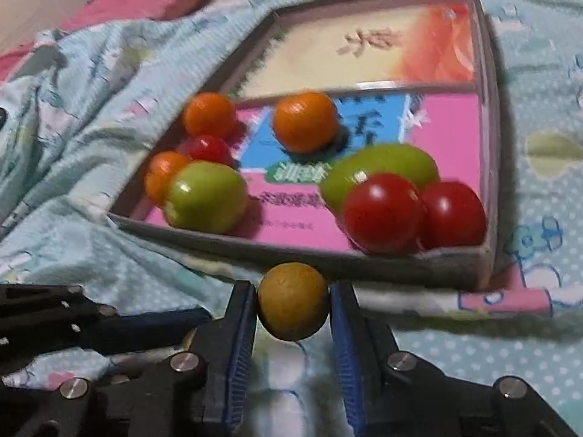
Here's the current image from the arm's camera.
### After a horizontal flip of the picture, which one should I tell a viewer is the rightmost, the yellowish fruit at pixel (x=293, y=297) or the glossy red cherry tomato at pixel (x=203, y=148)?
The glossy red cherry tomato

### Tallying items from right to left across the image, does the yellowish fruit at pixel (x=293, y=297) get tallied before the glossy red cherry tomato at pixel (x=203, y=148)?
Yes

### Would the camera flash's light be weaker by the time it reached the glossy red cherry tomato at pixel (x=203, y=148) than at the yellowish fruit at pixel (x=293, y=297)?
Yes

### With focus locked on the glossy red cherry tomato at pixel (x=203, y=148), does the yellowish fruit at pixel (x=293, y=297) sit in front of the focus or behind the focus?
In front of the focus

